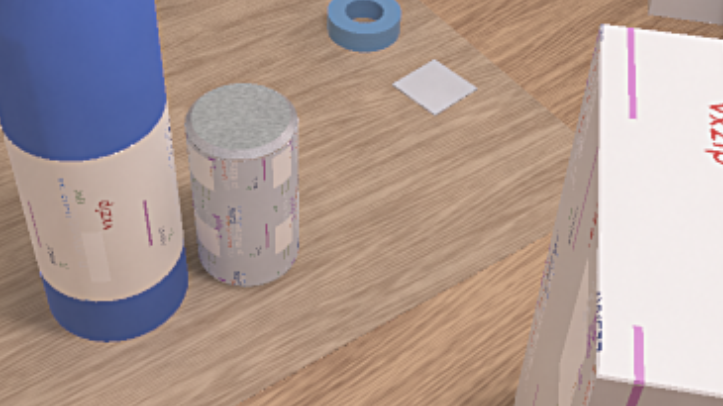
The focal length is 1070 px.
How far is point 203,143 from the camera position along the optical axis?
0.61 metres

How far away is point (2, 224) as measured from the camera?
723 mm

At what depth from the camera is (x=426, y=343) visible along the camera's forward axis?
2.192 feet

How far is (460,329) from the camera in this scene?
0.68 m

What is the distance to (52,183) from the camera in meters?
0.56

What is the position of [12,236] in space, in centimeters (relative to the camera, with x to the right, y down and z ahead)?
(-23.1, 2.2, 71.6)

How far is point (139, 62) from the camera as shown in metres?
0.53

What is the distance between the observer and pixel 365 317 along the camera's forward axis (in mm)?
679

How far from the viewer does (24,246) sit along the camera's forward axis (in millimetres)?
710

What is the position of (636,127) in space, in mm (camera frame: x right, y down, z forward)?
(103, -28, 394)

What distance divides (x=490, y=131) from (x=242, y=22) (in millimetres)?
233
